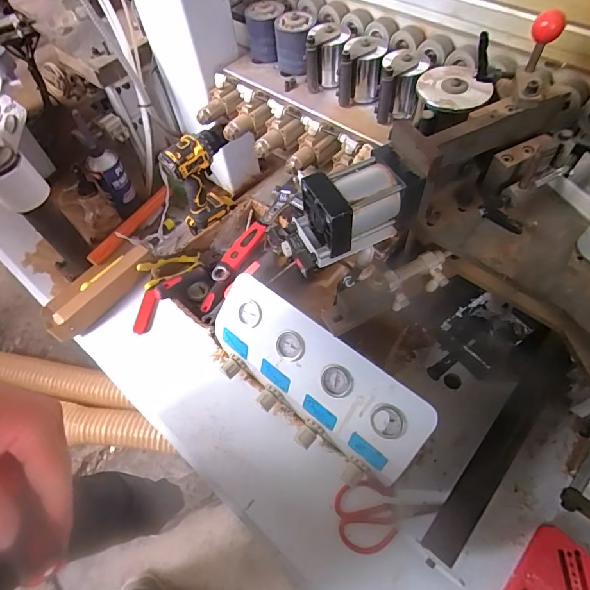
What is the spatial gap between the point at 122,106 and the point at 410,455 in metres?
0.904

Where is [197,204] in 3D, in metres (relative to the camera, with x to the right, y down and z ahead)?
(-0.202, -0.186, 0.823)

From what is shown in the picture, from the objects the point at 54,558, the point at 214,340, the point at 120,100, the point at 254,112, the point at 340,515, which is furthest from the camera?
the point at 120,100

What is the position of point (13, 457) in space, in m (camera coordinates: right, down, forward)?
(-0.184, 0.106, 0.260)

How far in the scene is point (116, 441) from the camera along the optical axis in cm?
119.7

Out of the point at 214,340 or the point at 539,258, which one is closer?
the point at 539,258

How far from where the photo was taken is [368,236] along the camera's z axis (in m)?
0.492

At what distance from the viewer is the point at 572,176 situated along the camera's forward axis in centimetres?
49.6

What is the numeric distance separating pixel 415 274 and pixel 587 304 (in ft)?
0.595

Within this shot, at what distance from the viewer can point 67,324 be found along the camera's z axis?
31.07 inches

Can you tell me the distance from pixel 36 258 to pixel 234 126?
59.0 cm

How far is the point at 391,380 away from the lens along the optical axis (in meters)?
0.545

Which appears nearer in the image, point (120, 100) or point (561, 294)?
point (561, 294)

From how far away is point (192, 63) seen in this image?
709mm

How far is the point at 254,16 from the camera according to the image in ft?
2.280

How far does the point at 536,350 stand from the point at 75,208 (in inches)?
42.74

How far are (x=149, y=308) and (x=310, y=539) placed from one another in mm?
490

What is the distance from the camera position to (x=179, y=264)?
2.688 ft

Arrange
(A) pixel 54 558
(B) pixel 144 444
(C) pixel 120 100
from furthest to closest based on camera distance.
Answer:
1. (B) pixel 144 444
2. (C) pixel 120 100
3. (A) pixel 54 558

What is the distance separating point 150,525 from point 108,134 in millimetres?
813

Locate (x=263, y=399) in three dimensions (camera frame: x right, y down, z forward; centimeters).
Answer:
(-5.2, 17.5, 66.3)

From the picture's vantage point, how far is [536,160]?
1.439 ft

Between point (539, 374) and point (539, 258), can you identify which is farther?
point (539, 374)
